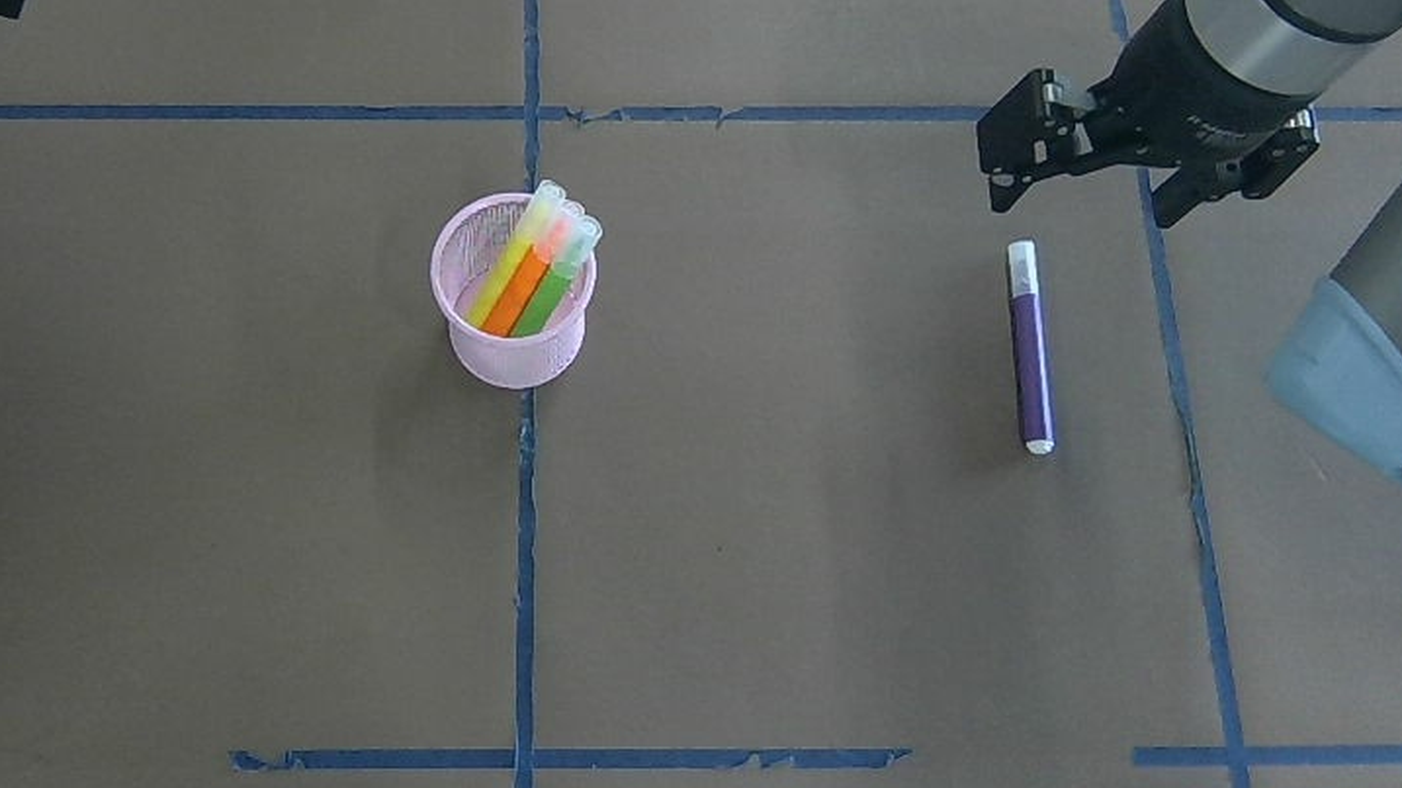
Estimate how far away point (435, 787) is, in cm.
75.4
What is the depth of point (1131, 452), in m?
0.821
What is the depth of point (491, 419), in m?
0.827
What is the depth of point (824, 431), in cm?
82.6
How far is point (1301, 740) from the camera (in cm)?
76.4
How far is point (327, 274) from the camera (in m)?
0.858
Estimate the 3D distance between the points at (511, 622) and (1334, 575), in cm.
47.9
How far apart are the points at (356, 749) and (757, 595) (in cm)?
24.2
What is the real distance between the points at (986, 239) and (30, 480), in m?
0.605
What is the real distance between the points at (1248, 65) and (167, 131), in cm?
63.2
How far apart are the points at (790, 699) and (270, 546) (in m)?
0.310
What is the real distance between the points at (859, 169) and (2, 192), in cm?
55.1
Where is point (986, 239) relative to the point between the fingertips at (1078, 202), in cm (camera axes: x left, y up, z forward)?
1.1, -1.7, 12.6
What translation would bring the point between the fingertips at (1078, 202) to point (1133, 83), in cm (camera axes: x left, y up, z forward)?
2.1, 4.7, -12.2
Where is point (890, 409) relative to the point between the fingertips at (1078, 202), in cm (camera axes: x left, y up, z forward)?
8.1, -12.1, 8.8
